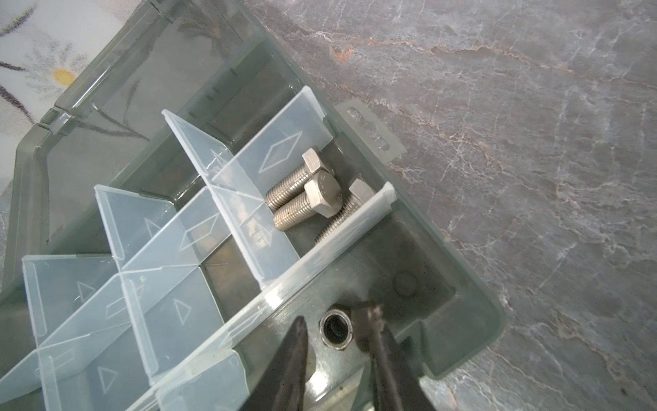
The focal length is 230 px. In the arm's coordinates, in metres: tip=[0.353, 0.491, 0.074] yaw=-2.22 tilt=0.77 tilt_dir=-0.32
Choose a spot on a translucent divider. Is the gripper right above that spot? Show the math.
Translucent divider: at (330, 245)
Spot straight below the gripper: (361, 305)
Gap right in the image ≈ -0.004 m
Gap up in the image ≈ 0.032 m
Image right, in the arm's axes = (cos(yaw), sin(yaw)) = (cos(-2.22), sin(-2.22)) = (-0.605, -0.797)
Image up, in the arm's axes = (-sin(yaw), cos(yaw)) = (0.797, -0.605)
Move = gap right × image right + gap up × image up = -0.004 × (-0.605, -0.797) + 0.032 × (0.797, -0.605) = (0.028, -0.016) m
Target = tip + move = (0.353, 0.491) + (0.028, -0.016) = (0.381, 0.475) m
Distance to move = √(0.028² + (-0.016)²) = 0.032 m
Lined up (within 0.02 m)? 0.032 ≥ 0.02, so no
